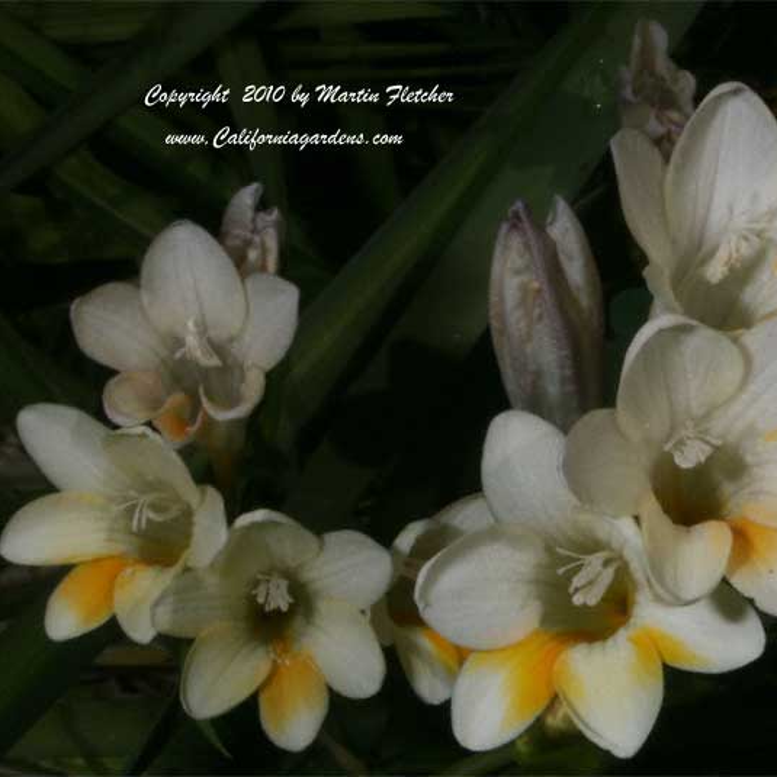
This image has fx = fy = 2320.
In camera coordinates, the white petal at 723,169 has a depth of 333 millimeters.
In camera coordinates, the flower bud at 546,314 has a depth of 319 millimeters.
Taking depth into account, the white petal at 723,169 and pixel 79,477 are 103 millimeters apart.
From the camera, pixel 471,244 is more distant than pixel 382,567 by 58 millimeters.
